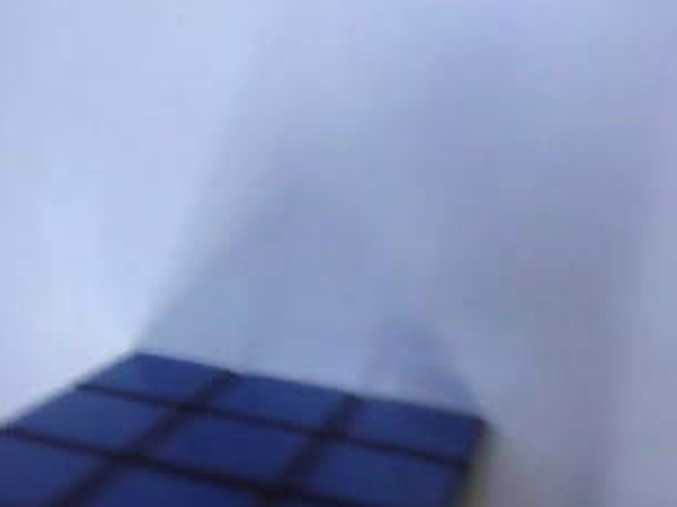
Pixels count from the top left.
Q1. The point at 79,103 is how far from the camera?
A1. 6.3 inches

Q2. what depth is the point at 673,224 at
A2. 5.5 inches

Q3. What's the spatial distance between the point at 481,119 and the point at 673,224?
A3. 1.2 inches

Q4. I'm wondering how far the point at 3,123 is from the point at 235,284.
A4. 1.9 inches

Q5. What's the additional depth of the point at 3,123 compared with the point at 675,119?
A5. 1.0 inches

